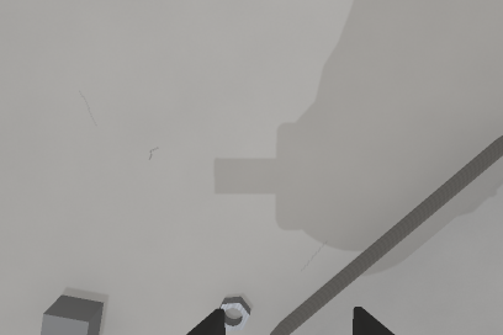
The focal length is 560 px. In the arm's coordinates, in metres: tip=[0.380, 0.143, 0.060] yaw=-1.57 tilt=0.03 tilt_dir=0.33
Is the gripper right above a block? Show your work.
Block: at (70, 328)
Where the gripper would land: (290, 241)
Gap right in the picture ~ -0.090 m
Gap up in the picture ~ -0.030 m
Picture right, in the arm's axes = (cos(yaw), sin(yaw)) = (cos(-1.57), sin(-1.57)) = (0.001, -1.000)
Picture up, in the arm's axes = (-sin(yaw), cos(yaw)) = (1.000, 0.001)
Move = gap right * picture right + gap up * picture up = -0.090 * (0.001, -1.000) + (-0.030) * (1.000, 0.001) = (-0.030, 0.090) m
New position = tip + move = (0.380, 0.143) + (-0.030, 0.090) = (0.350, 0.233) m
Length of the move = sqrt((-0.030)**2 + 0.090**2) = 0.095 m
Lined up (within 0.02 m)? 0.095 >= 0.02, so no
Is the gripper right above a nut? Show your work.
Nut: at (238, 306)
Where the gripper would land: (290, 241)
Gap right in the picture ~ -0.022 m
Gap up in the picture ~ -0.027 m
Picture right, in the arm's axes = (cos(yaw), sin(yaw)) = (cos(-1.57), sin(-1.57)) = (0.001, -1.000)
Picture up, in the arm's axes = (-sin(yaw), cos(yaw)) = (1.000, 0.001)
Move = gap right * picture right + gap up * picture up = -0.022 * (0.001, -1.000) + (-0.027) * (1.000, 0.001) = (-0.027, 0.022) m
New position = tip + move = (0.380, 0.143) + (-0.027, 0.022) = (0.353, 0.165) m
Length of the move = sqrt((-0.027)**2 + 0.022**2) = 0.035 m
Lined up (within 0.02 m)? 0.035 >= 0.02, so no
